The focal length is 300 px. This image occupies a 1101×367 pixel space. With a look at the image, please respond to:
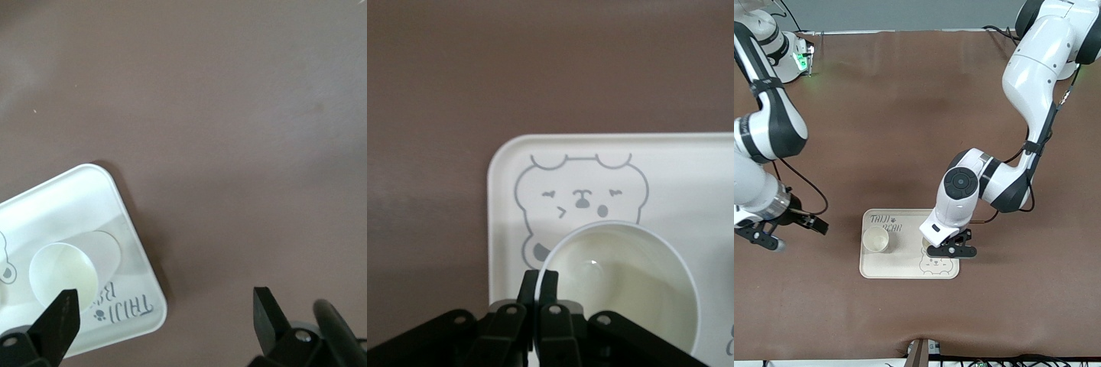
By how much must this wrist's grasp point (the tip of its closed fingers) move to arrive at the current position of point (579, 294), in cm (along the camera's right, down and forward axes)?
(2.6, 1.6, 4.8)

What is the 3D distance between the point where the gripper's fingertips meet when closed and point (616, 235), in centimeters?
6.7

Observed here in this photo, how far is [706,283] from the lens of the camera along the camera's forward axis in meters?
0.222

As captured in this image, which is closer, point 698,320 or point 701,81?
point 698,320

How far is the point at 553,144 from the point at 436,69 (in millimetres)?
110

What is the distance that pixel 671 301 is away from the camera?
167 mm

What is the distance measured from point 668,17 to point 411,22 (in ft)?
0.672

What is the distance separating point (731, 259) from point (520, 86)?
212 mm

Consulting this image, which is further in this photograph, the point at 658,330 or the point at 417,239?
the point at 417,239

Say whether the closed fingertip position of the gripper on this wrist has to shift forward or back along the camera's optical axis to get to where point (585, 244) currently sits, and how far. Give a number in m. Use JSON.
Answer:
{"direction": "forward", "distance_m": 0.048}

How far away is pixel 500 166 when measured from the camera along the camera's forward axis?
22.4cm

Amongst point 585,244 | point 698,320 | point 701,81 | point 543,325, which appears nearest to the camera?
point 543,325

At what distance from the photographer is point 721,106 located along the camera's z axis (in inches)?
9.09

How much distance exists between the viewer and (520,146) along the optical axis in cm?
22.5

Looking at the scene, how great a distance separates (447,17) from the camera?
0.778 feet

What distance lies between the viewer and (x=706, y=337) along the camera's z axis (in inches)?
8.65

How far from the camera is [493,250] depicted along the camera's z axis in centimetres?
22.3

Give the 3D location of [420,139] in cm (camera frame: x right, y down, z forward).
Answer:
(-10.1, -3.4, 23.2)

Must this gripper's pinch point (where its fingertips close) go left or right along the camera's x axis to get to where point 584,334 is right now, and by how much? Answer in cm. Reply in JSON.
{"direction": "right", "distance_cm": 1.8}

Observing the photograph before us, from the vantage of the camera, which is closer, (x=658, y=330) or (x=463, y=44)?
(x=658, y=330)

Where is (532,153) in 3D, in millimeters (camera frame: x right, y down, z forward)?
(-14, -23, 226)

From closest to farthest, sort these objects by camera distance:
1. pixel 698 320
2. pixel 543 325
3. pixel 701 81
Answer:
pixel 543 325, pixel 698 320, pixel 701 81

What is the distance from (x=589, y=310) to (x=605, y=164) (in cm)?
10.9

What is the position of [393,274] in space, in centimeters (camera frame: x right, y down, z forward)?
(-12.0, 6.9, 22.7)

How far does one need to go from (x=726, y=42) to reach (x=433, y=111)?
240 millimetres

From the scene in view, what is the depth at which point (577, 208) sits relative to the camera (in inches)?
8.84

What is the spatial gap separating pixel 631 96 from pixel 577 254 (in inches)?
5.07
